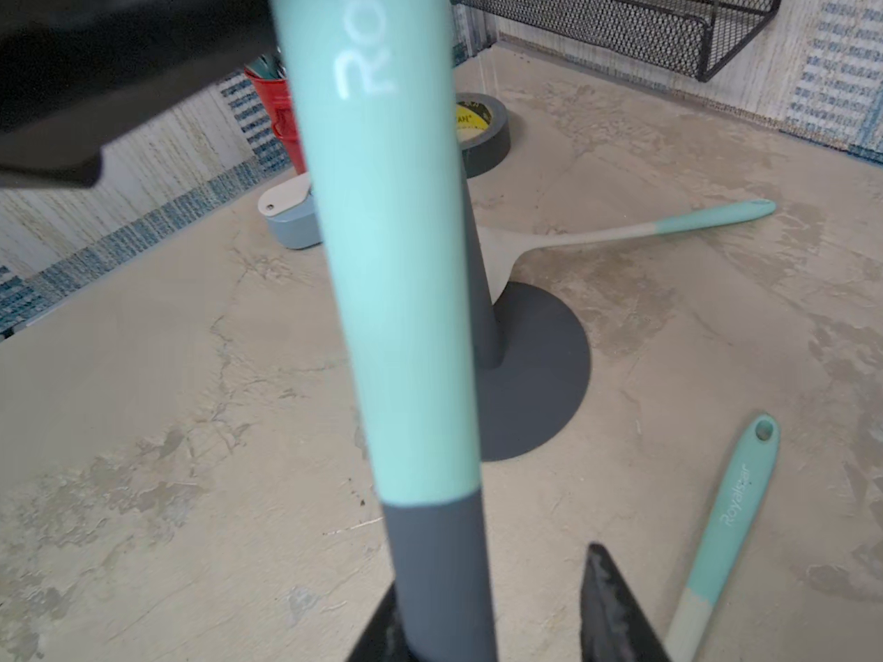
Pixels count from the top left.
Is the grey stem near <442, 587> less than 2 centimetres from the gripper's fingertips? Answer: No
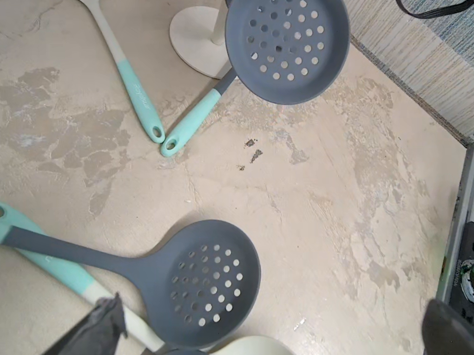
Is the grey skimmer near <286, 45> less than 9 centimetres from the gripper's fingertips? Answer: No
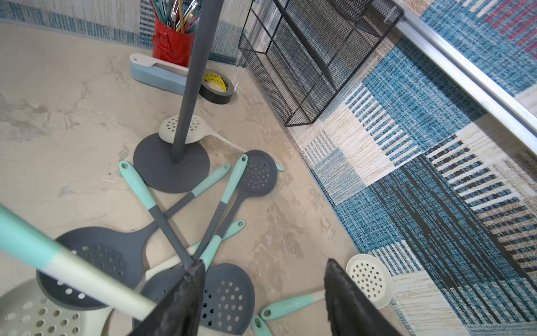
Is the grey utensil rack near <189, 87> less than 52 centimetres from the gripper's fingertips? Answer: Yes
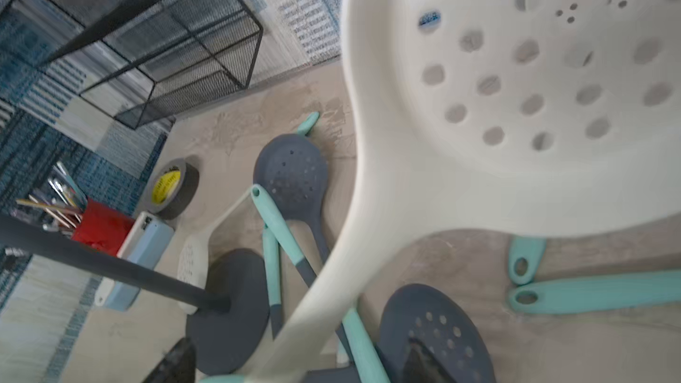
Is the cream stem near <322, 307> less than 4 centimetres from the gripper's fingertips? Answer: Yes
